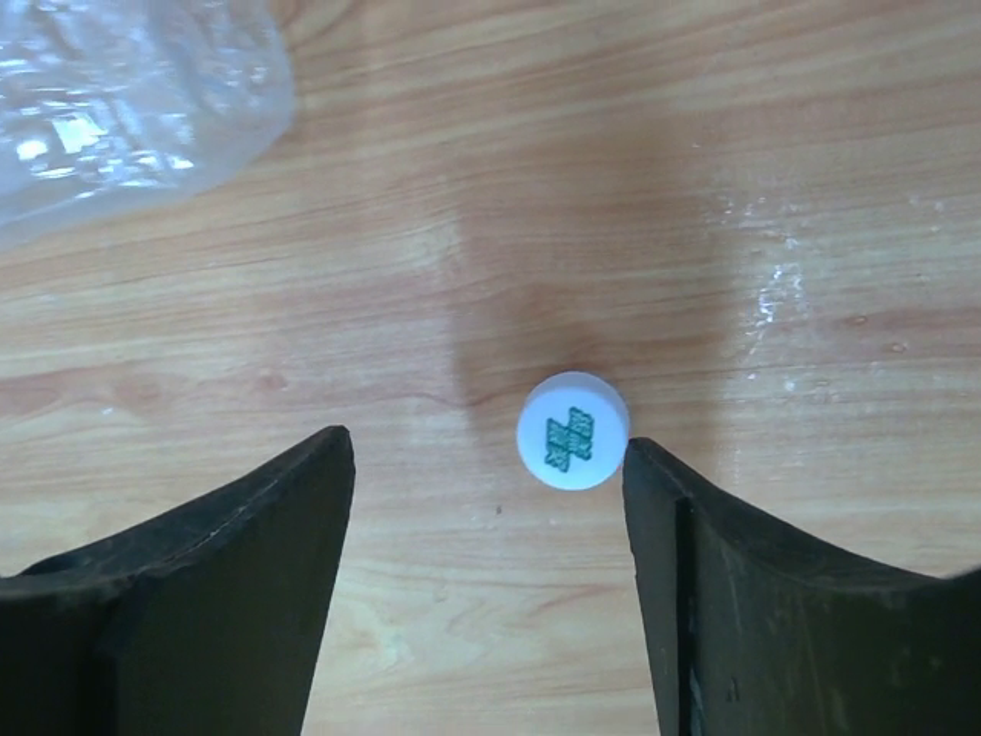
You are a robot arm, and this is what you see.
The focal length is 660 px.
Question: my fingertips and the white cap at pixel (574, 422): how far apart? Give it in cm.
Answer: 3

